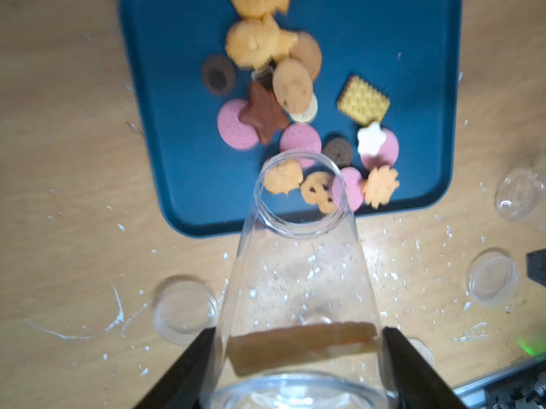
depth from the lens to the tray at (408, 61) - 22.9 centimeters.
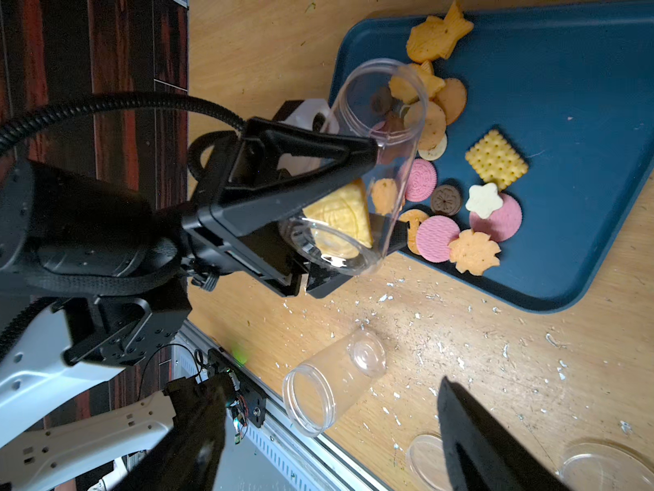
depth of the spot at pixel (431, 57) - 26.7 centimeters.
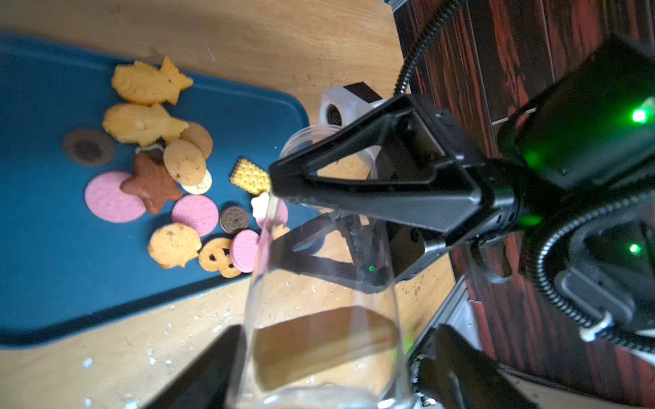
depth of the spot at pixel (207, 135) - 25.7 centimeters.
